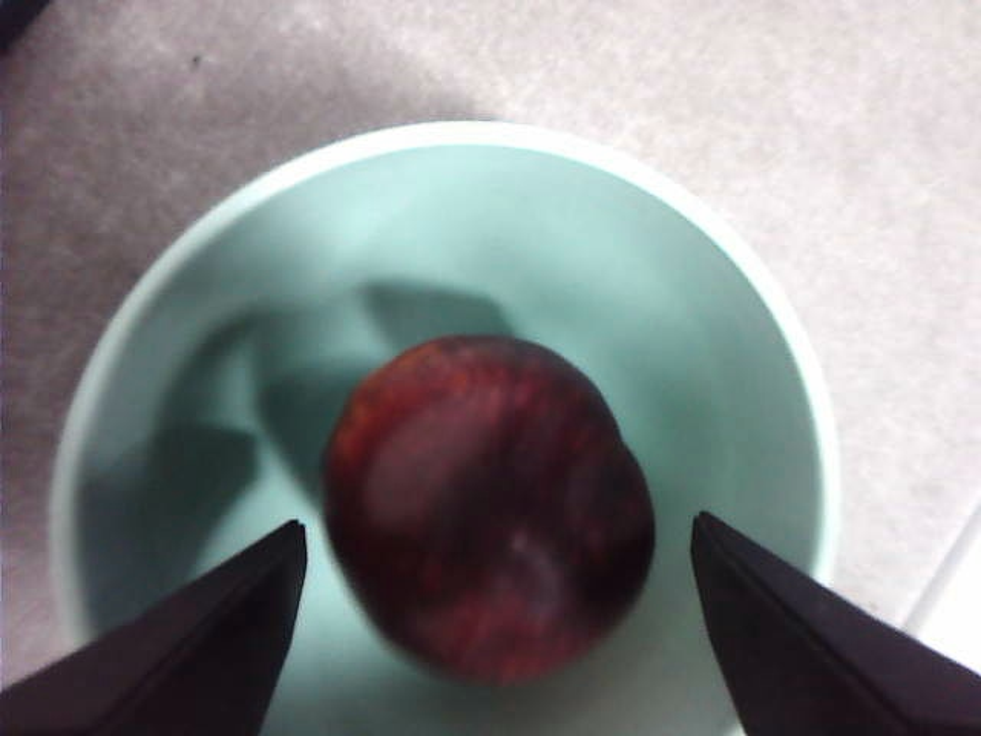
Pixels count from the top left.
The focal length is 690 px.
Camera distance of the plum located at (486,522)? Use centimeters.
10.4 centimeters
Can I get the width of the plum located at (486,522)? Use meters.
0.050 meters
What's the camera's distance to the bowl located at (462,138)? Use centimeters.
10.5 centimeters
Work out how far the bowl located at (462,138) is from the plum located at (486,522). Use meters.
0.058 meters
